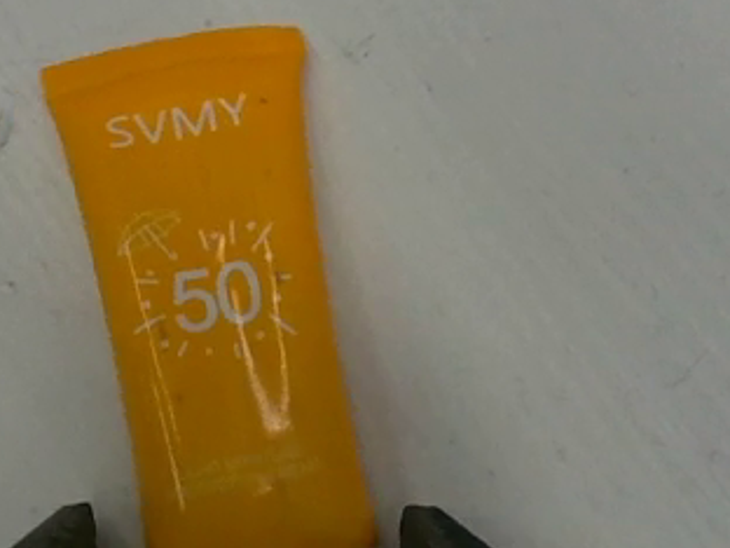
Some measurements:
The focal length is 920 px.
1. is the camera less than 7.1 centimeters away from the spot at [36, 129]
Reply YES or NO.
NO
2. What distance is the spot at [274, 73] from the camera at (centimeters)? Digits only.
15.6
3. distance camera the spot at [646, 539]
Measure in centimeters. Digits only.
15.2
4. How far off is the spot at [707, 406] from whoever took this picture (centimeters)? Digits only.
15.7
